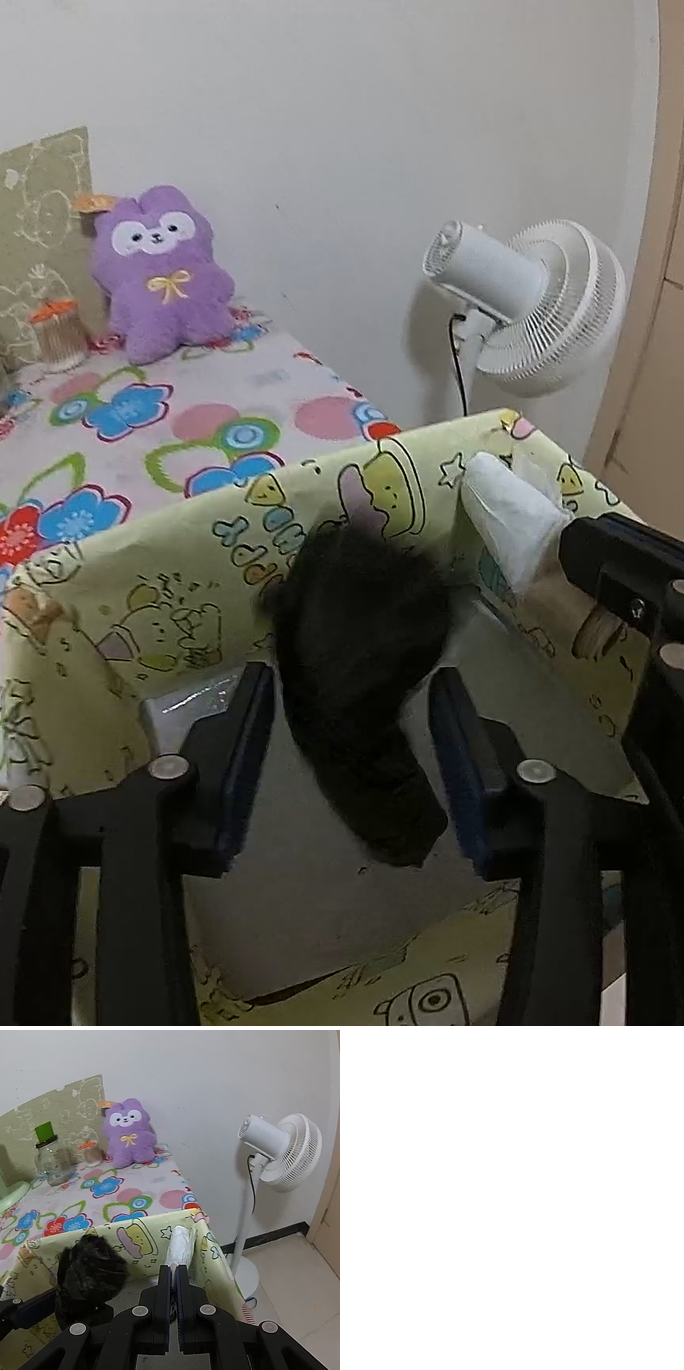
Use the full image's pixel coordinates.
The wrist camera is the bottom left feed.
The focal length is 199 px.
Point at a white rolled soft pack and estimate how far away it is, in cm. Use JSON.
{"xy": [181, 1245], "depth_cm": 15.5}
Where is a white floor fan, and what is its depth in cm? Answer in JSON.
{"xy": [279, 1152], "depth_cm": 52.7}
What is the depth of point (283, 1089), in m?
0.561
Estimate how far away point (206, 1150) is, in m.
0.695
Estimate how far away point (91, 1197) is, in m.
0.417
